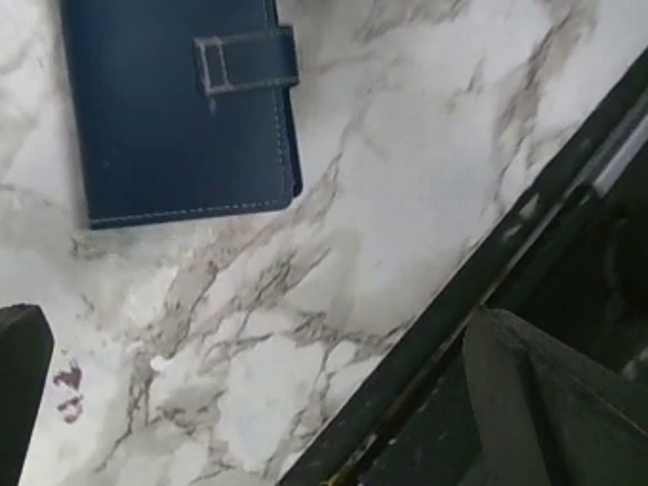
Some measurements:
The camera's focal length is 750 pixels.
Which of the two, the point at (633,130) or the point at (359,50), is further from the camera? point at (633,130)
Quick one: depth of the point at (202,313) in cm? Round it. Digits only. 29
Tell me the distance from the viewpoint to the point at (81,273). Measure in cm. Round it. Digits only. 26
Tell me if the point at (60,206) is farther away than the point at (305,323). Yes or no? no
